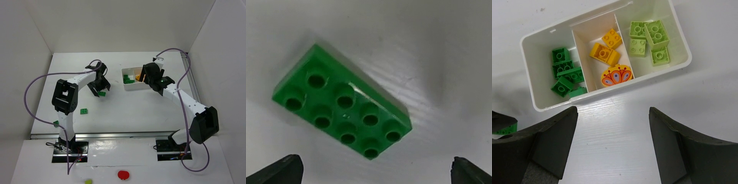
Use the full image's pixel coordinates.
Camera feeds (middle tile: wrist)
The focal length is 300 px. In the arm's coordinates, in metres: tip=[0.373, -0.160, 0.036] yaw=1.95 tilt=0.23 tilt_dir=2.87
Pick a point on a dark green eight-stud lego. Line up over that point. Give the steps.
Dark green eight-stud lego: pixel (341, 103)
Where the gripper would land: (369, 148)
Offset right in the picture ≈ -0.012 m
Offset up in the picture ≈ 0.029 m
Picture right, in the arm's axes = (cos(yaw), sin(yaw)) = (cos(1.95), sin(1.95)) = (-0.370, 0.929)
Picture up, in the arm's axes = (-sin(yaw), cos(yaw)) = (-0.929, -0.370)
Move = offset right × picture right + offset up × picture up = -0.012 × (-0.370, 0.929) + 0.029 × (-0.929, -0.370) = (-0.023, -0.022) m
Target = tip + move = (0.373, -0.160) + (-0.023, -0.022) = (0.350, -0.182) m
Distance to move = √((-0.023)² + (-0.022)²) = 0.032 m
Lined up before the move (within 0.02 m)? 0.032 ≥ 0.02, so no
